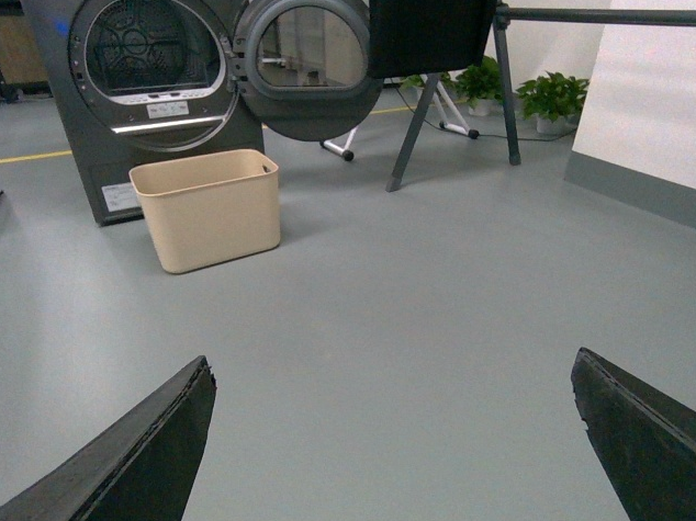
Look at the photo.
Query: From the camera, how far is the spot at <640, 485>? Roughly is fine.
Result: From the viewpoint of this photo, the spot at <640, 485> is 8 cm away.
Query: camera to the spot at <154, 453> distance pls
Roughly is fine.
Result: The spot at <154, 453> lies at roughly 7 cm from the camera.
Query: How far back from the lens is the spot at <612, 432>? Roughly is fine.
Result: The spot at <612, 432> appears at a camera distance of 9 cm.
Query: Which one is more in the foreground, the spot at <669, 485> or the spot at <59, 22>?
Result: Comparing the spot at <669, 485> and the spot at <59, 22>, the smaller distance from the camera belongs to the spot at <669, 485>.
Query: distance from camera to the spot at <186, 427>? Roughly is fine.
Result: The camera depth at the spot at <186, 427> is 8 cm.
